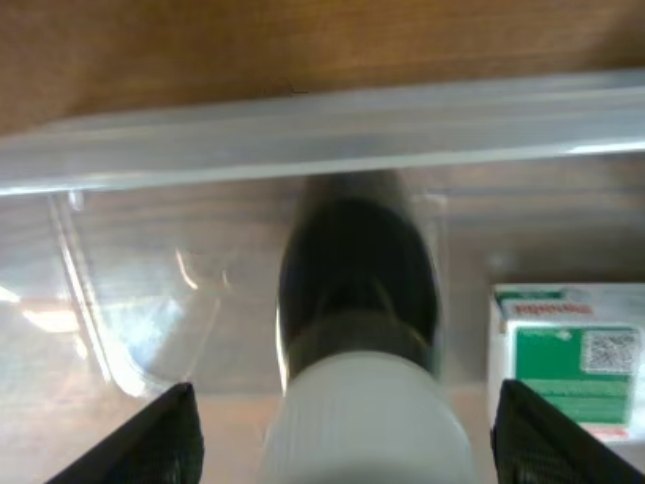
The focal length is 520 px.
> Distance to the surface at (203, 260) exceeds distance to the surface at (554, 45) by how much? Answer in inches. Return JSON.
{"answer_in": 1.5}
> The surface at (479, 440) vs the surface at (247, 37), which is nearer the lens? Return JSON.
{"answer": "surface at (247, 37)"}
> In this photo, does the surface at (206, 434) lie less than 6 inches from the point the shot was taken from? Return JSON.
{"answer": false}
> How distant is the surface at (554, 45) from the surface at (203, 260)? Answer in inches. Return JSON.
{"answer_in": 5.2}
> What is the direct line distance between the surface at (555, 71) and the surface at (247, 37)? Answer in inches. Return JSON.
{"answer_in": 3.7}
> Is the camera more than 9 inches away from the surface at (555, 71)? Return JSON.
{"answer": false}
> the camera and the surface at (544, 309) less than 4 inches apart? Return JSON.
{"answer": false}
